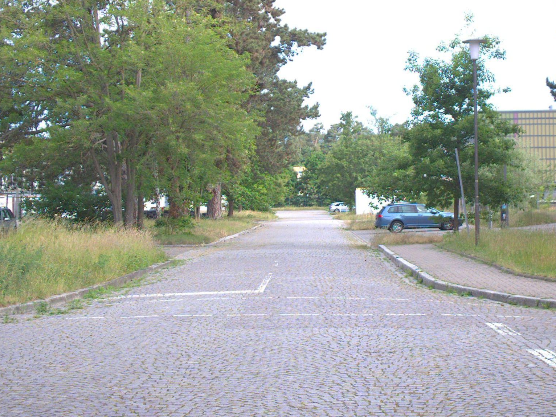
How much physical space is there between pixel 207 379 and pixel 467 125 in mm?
32415

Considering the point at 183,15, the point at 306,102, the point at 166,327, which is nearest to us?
the point at 166,327

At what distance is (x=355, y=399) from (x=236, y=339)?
4.16 metres

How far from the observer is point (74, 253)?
2560 centimetres

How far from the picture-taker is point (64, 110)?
53369mm

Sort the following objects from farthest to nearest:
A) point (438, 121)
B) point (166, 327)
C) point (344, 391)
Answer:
point (438, 121), point (166, 327), point (344, 391)

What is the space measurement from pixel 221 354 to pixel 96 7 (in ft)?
118

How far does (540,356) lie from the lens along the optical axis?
11742mm

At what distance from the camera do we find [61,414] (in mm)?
8756

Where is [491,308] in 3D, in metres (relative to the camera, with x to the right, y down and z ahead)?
(3.07, 1.42, 17.81)

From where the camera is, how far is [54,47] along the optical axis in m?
53.1

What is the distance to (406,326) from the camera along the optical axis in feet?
48.2

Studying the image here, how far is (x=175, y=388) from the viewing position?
32.1 feet

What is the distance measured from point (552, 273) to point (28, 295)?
31.1 feet

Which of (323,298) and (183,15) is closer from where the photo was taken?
(323,298)

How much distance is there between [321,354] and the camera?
39.6 ft

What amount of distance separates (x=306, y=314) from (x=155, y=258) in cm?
1428

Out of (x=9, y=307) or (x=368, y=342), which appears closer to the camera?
(x=368, y=342)

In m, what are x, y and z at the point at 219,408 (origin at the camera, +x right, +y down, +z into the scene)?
(-0.42, 1.41, 8.84)

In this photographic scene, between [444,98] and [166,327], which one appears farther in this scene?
[444,98]

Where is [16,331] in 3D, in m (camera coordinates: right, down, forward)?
(-3.09, 1.45, 14.75)

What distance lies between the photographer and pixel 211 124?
44642 mm

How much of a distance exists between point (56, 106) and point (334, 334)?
41.7 metres
